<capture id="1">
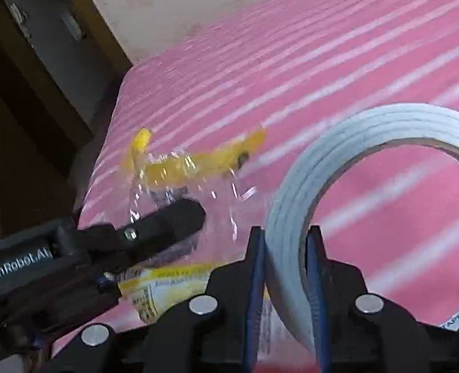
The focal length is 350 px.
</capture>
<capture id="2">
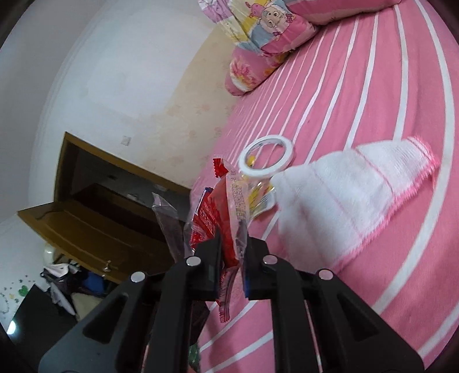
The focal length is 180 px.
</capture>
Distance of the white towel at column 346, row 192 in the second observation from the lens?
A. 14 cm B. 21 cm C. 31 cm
A.
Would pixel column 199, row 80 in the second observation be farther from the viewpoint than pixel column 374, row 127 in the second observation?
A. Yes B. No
A.
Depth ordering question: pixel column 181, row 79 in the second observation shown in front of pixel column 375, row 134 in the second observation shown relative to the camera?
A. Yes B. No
B.
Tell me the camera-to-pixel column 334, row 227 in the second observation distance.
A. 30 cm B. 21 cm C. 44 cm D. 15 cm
D.
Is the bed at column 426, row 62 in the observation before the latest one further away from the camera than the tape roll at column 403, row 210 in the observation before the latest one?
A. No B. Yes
B.
